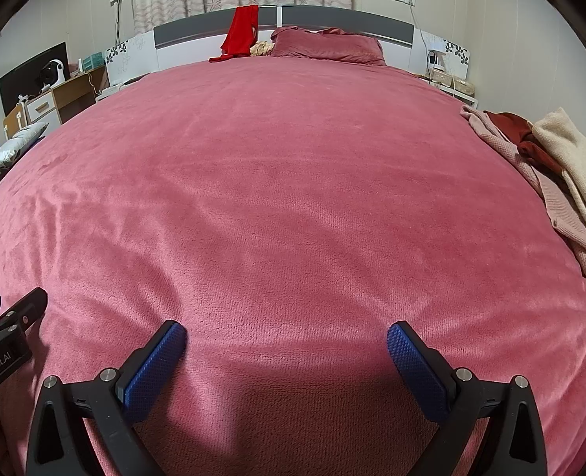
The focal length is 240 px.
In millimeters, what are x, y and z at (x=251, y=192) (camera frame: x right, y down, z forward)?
(-27, -29, 153)

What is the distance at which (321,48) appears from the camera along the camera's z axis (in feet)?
3.775

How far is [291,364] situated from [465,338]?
0.275ft

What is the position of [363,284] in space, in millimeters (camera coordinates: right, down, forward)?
(33, 21, 108)

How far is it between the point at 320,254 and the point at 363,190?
6.6cm

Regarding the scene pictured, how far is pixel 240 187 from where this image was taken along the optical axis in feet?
0.513

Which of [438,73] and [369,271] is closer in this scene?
[369,271]

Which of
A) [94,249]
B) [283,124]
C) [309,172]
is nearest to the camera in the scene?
[94,249]

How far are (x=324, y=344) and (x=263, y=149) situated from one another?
0.161 meters

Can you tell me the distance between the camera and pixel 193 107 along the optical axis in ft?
0.973

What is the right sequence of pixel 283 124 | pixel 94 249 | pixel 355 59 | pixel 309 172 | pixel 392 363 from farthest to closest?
pixel 355 59 → pixel 283 124 → pixel 309 172 → pixel 94 249 → pixel 392 363

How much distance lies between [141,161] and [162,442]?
0.734 ft

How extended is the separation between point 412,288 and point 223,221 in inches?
4.23

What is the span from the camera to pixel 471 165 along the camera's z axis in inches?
8.25

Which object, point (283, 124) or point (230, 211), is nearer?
point (230, 211)

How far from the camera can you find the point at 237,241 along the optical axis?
12.5cm

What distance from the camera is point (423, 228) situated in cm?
13.5

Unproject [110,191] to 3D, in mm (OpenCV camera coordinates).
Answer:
(-155, -43, 161)

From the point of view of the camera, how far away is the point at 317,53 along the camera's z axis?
1167 mm

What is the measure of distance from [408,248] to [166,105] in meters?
0.420

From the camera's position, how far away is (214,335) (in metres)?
0.090

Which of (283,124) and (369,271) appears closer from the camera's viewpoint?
(369,271)

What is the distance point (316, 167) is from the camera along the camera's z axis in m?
0.175
